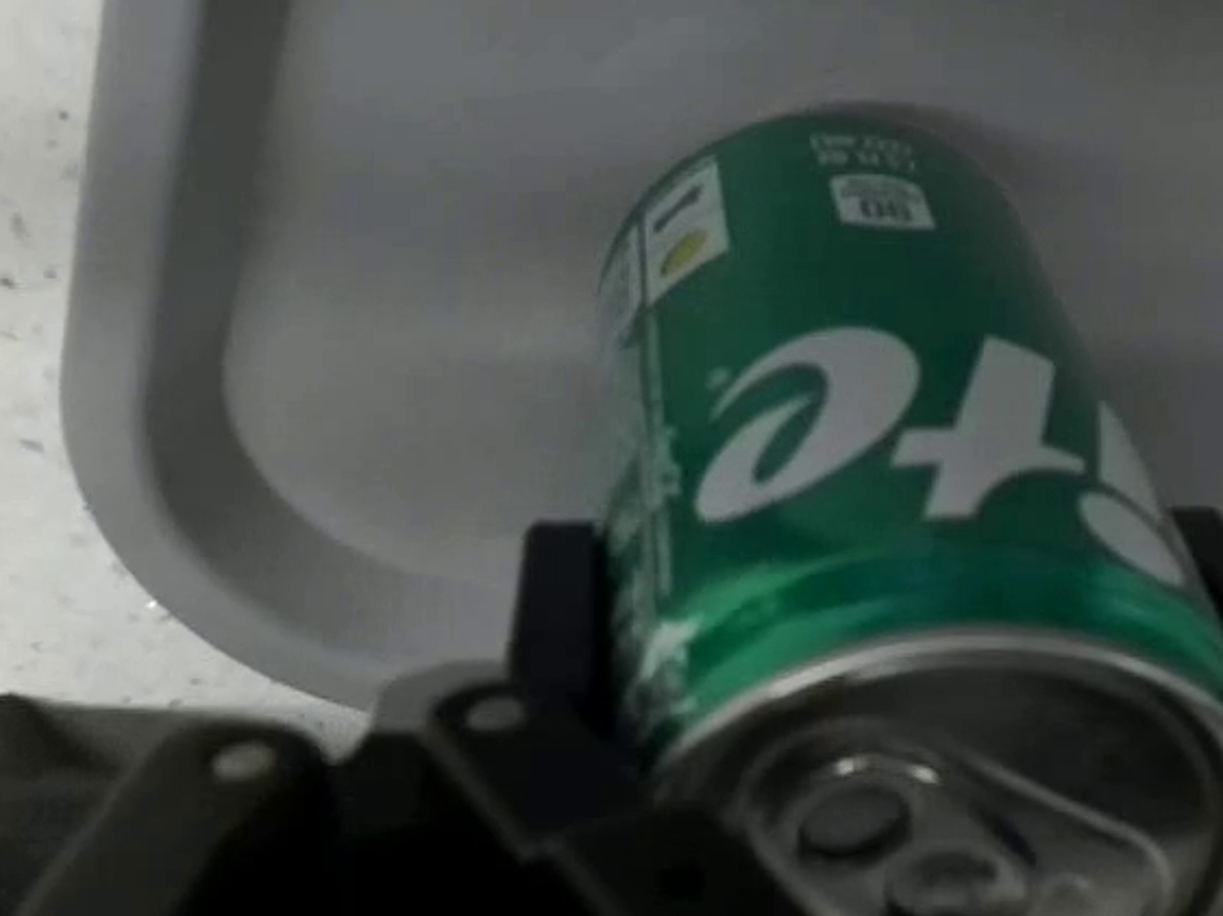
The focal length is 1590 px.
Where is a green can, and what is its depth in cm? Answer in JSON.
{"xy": [928, 666], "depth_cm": 12.5}
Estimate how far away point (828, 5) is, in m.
0.200
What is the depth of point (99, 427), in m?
0.224
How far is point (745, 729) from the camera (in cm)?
12.7
